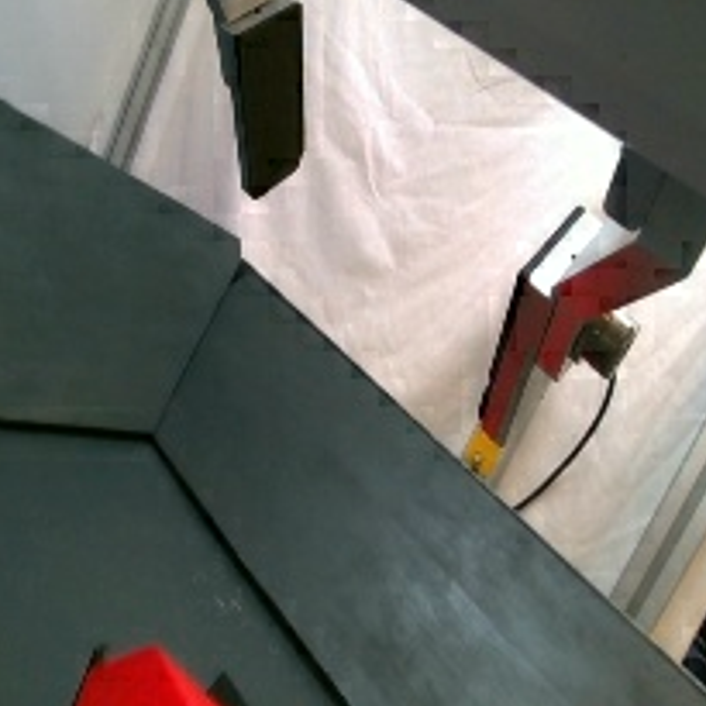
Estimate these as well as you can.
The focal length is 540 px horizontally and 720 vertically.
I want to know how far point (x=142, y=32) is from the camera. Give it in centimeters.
97.3 centimeters
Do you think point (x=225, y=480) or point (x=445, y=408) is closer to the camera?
point (x=225, y=480)
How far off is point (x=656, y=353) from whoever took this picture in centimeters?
54.6 centimeters
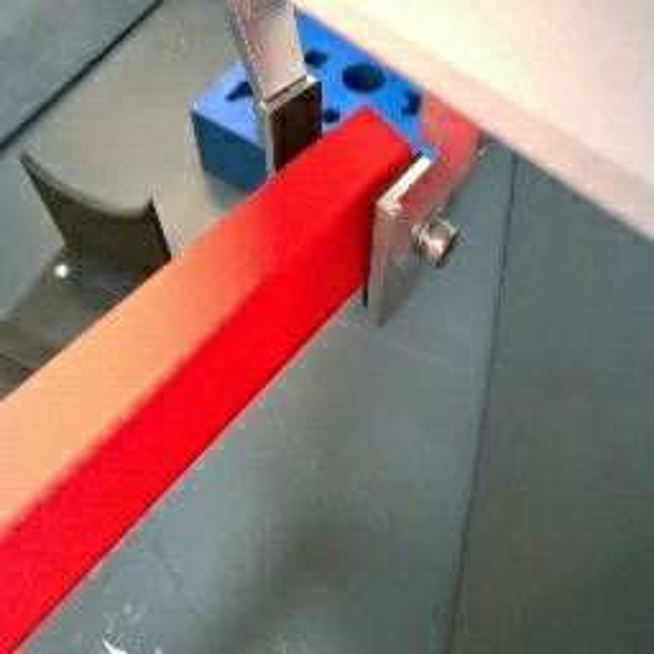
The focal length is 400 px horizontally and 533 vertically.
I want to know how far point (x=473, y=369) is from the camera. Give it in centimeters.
30.0 centimeters
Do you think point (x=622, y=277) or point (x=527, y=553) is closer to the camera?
point (x=527, y=553)
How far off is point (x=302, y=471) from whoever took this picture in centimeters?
26.7 centimeters
